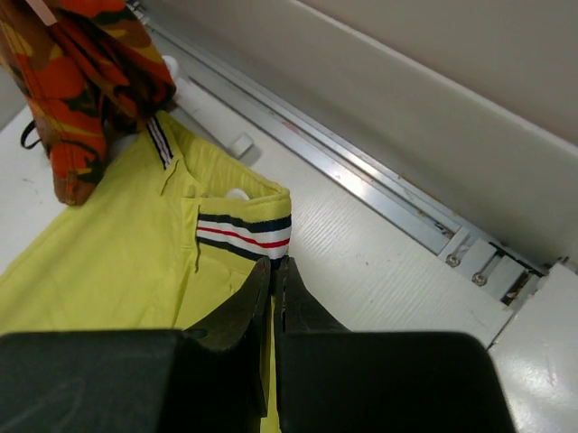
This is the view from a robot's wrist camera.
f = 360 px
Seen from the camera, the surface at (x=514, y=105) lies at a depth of 22.6 centimetres.
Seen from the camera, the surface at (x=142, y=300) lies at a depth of 39.9 centimetres.
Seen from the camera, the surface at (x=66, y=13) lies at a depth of 29.2 centimetres.
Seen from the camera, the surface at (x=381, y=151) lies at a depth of 39.2 centimetres.
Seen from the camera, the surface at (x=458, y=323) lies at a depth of 32.3 centimetres.
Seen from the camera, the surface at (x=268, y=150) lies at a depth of 42.8 centimetres.
